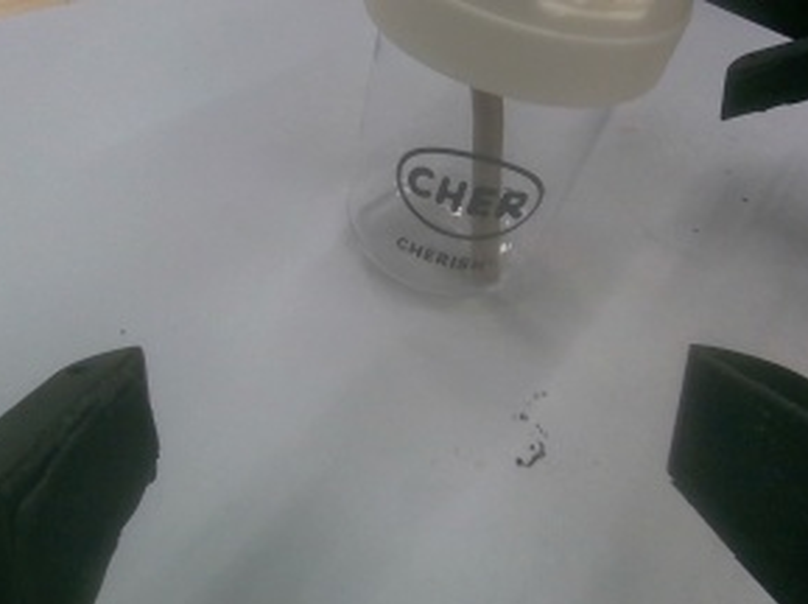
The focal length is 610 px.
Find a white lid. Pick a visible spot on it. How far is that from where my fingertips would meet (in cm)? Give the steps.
Where the fingertips would meet: pixel (404, 376), depth ~ 11.4 cm
White lid: pixel (552, 51), depth ~ 13.1 cm
Forward = object depth - fingertip depth = 13.1 - 11.4 = 1.7 cm
Right of the fingertips ~ 3.4 cm
Down from the fingertips ~ -6.9 cm
Straight-line distance = sqrt(forward**2 + right**2 + down**2) = sqrt(1.7**2 + 3.4**2 + (-6.9)**2) = 7.9 cm
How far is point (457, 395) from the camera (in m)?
0.194
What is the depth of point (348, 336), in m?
0.202
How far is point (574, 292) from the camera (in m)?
0.233
